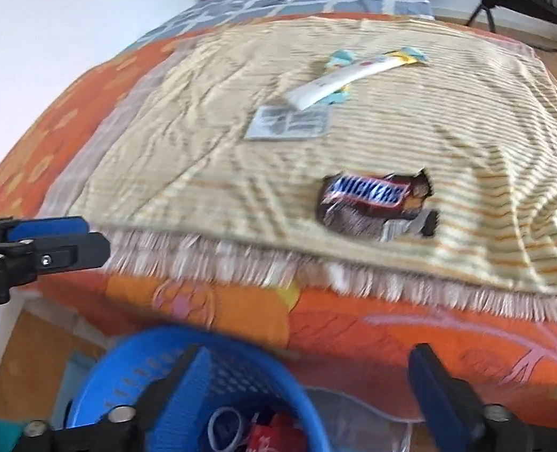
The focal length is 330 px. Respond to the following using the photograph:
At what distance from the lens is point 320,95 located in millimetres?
305

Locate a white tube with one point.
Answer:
[343,78]

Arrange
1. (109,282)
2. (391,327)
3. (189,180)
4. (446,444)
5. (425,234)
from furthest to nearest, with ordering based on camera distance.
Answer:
(189,180) → (109,282) → (425,234) → (391,327) → (446,444)

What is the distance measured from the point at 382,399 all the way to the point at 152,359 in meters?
0.220

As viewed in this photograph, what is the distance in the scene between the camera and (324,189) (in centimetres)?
23.9

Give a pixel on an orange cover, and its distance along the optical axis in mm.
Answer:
(422, 333), 173 mm

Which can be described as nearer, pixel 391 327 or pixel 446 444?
pixel 446 444

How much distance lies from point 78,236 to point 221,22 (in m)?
0.872

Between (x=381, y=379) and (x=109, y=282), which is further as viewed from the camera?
(x=109, y=282)

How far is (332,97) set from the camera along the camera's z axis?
0.318 metres

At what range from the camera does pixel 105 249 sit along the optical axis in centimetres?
16.1

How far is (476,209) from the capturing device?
0.675 ft

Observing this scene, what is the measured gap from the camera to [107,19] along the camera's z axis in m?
0.867

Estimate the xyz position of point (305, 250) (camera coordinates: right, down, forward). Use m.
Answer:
(0.018, 0.016, 0.216)

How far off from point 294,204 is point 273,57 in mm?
285

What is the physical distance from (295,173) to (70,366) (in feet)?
2.064

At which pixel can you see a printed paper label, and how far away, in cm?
(286, 122), 30.4 cm

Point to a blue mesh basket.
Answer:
[113, 386]

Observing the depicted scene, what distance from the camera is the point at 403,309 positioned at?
0.184 meters

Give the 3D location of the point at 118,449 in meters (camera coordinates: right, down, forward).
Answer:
(-0.040, 0.051, 0.057)

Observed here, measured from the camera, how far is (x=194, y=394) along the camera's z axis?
0.303 ft
